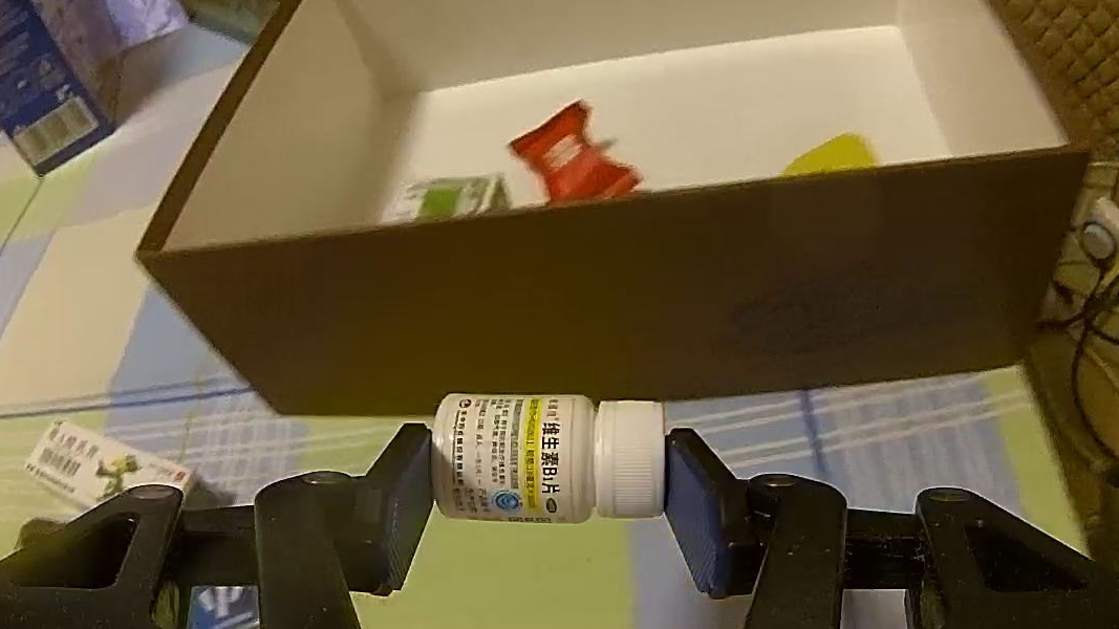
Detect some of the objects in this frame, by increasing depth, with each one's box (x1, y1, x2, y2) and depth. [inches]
1. yellow object: [782, 133, 879, 176]; 13.0 in
2. small green white box: [384, 173, 510, 223]; 15.1 in
3. red candy wrapper: [510, 102, 640, 203]; 15.3 in

